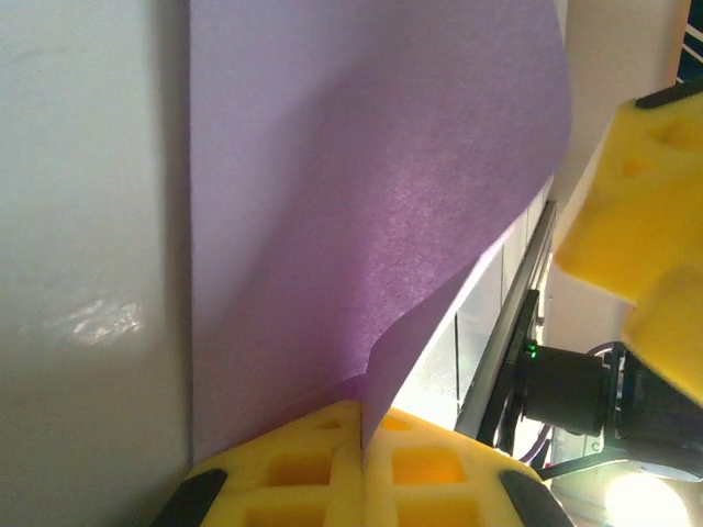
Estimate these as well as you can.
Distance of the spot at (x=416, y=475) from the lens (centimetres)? 7.3 cm
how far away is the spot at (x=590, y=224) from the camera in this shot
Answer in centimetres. 7.1 cm
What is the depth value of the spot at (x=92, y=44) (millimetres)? 48 mm
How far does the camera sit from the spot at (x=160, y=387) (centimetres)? 6.1 cm
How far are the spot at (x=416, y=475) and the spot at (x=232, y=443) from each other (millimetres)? 32 mm
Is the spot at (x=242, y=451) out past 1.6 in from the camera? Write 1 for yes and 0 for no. 1
